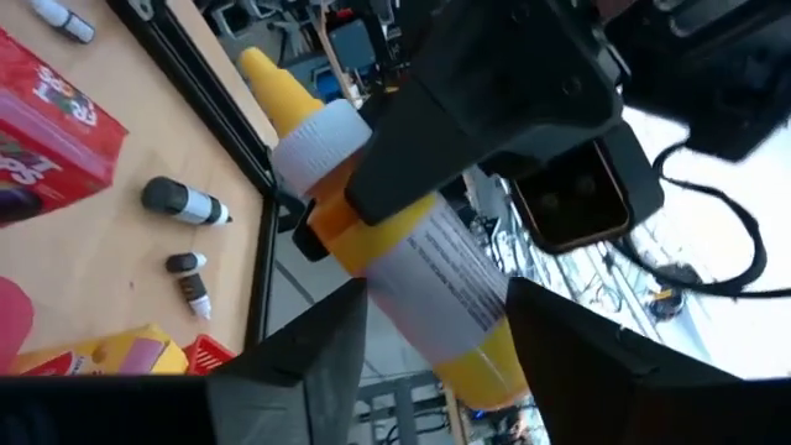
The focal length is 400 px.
Prompt: Is `depth(the white cap near (334, 131)) - depth(the small bottle near (168, 198))` negative or positive?
a. negative b. positive
Response: a

Prompt: Suppose the image is cut in two down the middle and only the right piece is saved. Is the small bottle near (168, 198) in the saved piece?
a. no b. yes
Response: a

Prompt: If a divider were set up midway between the small bottle near (168, 198) and the white cap near (334, 131), which compartment would the white cap near (334, 131) end up in, from the camera's view: right or left?
a. right b. left
Response: a

